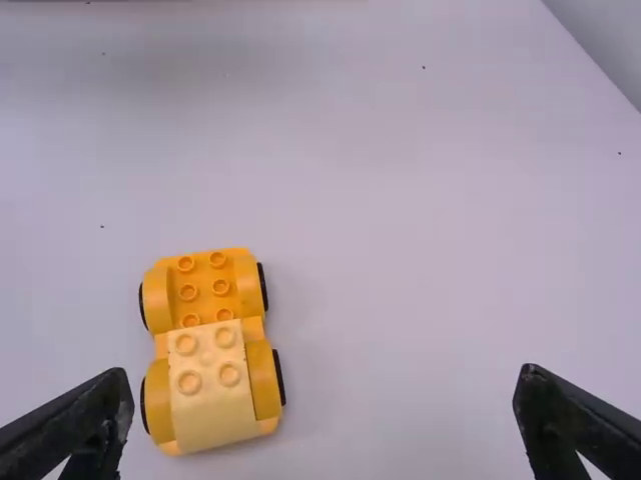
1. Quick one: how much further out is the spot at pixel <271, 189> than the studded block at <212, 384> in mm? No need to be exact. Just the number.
101
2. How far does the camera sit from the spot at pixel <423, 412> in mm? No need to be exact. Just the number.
198
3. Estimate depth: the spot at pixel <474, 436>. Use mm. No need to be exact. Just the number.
195
